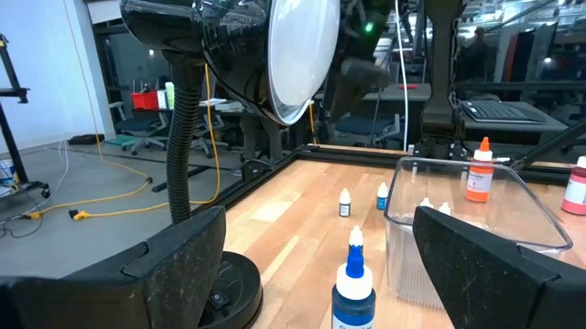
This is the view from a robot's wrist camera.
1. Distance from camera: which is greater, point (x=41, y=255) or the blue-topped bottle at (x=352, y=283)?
point (x=41, y=255)
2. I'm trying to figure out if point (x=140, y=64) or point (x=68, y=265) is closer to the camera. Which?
point (x=68, y=265)
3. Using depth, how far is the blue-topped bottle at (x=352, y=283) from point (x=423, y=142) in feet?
1.9
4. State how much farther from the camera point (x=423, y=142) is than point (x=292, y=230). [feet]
0.8
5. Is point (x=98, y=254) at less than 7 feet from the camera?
Yes.
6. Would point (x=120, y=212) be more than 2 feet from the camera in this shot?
Yes.
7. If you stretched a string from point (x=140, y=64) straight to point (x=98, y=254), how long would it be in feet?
8.6
